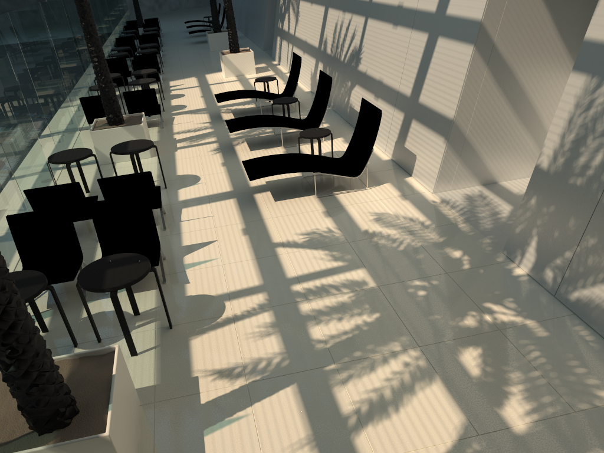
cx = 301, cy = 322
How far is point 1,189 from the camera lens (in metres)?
6.86

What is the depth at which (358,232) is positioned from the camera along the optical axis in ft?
22.5

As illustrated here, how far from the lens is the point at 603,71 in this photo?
4690 millimetres

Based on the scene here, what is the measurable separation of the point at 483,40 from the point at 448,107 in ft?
2.96

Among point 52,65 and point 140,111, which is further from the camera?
point 140,111

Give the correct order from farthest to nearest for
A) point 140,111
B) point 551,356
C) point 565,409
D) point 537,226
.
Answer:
1. point 140,111
2. point 537,226
3. point 551,356
4. point 565,409

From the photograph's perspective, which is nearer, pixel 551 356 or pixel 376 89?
pixel 551 356

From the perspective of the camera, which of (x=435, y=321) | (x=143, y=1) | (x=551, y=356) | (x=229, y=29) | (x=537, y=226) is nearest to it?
(x=551, y=356)

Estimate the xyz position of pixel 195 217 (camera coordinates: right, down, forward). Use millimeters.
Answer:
(-1588, -1555, 7669)

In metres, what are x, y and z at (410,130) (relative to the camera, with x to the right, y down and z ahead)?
(1.76, -3.12, 8.36)

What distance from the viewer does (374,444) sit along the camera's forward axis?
3.94 metres

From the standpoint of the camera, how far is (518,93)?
280 inches

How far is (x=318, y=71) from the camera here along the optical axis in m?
13.2

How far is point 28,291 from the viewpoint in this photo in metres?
4.71

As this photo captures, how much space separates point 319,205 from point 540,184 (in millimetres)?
3161

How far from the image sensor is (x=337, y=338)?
5.04 metres

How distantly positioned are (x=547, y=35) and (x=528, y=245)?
3199 millimetres

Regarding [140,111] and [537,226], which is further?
[140,111]

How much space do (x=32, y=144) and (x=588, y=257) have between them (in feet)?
23.6

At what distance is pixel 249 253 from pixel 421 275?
2.20 m

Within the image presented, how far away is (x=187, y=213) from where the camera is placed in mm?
7814

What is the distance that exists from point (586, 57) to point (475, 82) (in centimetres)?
217

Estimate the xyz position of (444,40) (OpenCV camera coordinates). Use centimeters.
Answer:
(203, -401, 732)
